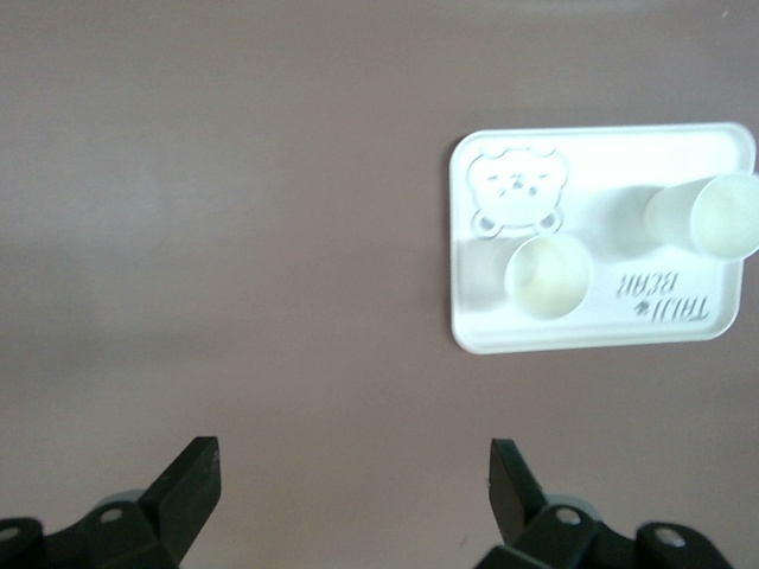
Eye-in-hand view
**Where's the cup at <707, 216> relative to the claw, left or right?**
Right.

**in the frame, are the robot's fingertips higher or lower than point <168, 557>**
Higher.

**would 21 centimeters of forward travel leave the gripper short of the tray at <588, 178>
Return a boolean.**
True

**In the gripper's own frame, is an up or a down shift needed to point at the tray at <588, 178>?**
Up.

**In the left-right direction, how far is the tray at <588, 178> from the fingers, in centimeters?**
Right: 21.6 centimeters.

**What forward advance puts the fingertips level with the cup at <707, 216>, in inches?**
10.1 inches.

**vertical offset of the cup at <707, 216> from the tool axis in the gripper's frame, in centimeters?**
Up: 10.6 centimeters.

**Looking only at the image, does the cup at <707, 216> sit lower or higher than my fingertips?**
Higher.

